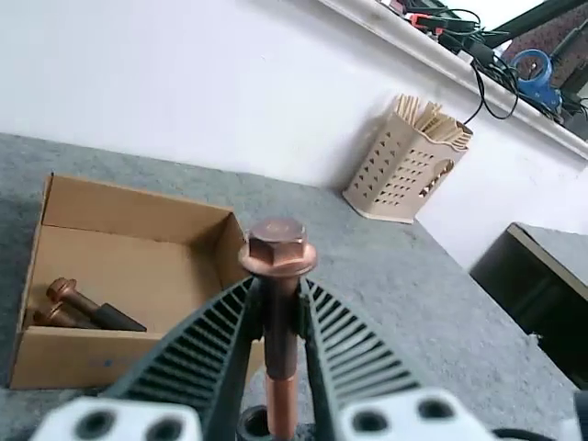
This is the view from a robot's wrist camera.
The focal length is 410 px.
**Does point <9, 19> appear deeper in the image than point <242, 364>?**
Yes

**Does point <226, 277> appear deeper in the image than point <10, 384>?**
Yes

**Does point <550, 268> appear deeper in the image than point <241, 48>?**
Yes

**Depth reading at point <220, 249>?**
I'd estimate 0.393 m.

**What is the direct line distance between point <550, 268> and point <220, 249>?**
It's about 0.916 m.

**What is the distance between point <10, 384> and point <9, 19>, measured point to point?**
Roughly 0.295 m in a straight line.

